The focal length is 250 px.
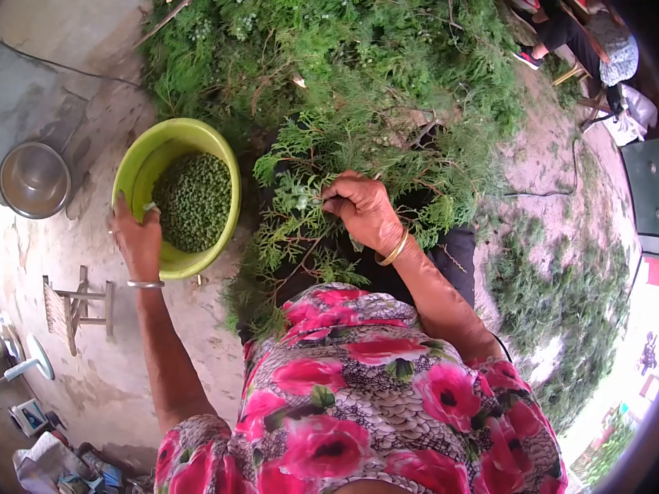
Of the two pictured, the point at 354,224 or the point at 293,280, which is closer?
the point at 354,224

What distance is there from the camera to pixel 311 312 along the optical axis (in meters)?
0.300

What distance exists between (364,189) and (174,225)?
699 mm

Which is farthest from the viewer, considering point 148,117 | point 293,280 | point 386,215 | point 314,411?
point 148,117

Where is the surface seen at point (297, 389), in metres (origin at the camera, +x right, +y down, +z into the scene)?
(-0.024, 0.121, 0.189)

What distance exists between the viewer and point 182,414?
0.751 feet

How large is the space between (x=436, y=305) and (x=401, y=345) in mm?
86

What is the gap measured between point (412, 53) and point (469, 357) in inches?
35.07

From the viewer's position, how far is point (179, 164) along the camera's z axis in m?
0.706

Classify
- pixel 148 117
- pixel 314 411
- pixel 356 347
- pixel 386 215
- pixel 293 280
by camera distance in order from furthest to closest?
pixel 148 117 → pixel 293 280 → pixel 386 215 → pixel 356 347 → pixel 314 411

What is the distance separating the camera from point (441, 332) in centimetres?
29.3

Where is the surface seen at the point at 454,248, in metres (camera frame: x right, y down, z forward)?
(0.189, 0.003, 0.349)

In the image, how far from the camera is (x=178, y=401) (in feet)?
0.767

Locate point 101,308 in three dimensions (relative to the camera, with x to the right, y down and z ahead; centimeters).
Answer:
(-101.2, 29.8, 76.8)

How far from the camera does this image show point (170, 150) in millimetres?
681

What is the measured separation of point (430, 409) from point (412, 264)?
0.175 m

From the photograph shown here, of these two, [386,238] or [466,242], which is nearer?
[386,238]

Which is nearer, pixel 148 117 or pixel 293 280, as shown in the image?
pixel 293 280

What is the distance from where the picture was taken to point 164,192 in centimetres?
71.8

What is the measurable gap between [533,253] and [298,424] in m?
1.085

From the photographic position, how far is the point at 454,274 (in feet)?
1.146

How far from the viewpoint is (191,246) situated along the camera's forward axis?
0.739 meters

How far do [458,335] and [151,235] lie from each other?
40.9cm
